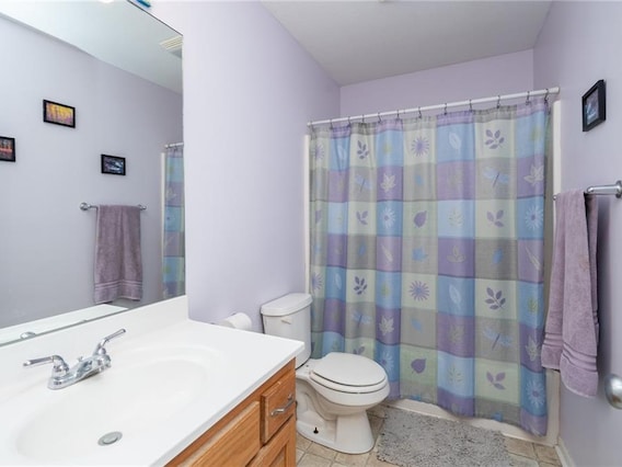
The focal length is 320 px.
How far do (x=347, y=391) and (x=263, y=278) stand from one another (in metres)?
0.74

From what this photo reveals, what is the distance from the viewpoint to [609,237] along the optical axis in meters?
1.18

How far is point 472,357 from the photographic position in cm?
193

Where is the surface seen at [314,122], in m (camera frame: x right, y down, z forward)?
(0.02, -0.82, 2.35)

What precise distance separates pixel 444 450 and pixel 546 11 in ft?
8.40

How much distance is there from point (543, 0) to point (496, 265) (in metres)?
1.50

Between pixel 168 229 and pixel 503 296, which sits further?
pixel 503 296

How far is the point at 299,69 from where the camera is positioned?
2227 mm

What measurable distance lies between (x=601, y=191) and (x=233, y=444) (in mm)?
1379

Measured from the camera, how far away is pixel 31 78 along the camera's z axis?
84cm

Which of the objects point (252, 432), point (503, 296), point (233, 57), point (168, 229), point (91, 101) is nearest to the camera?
point (252, 432)

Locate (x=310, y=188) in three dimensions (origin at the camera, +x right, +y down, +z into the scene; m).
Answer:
(-0.01, -0.33, 2.33)

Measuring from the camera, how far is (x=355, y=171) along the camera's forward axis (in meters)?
2.18

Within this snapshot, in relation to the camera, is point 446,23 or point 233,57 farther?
point 446,23

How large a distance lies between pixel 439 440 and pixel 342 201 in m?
1.54

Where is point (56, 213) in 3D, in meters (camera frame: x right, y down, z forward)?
(-0.75, -0.06, 0.90)

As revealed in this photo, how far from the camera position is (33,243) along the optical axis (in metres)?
0.85

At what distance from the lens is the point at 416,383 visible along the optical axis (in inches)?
80.8

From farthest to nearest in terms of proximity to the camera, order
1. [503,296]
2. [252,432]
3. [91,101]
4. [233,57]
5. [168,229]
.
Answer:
[503,296]
[233,57]
[168,229]
[91,101]
[252,432]

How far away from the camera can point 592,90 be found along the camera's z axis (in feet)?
4.11

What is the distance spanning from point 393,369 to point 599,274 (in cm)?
125

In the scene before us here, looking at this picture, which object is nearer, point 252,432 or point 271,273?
point 252,432

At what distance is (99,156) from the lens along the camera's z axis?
1.02 m
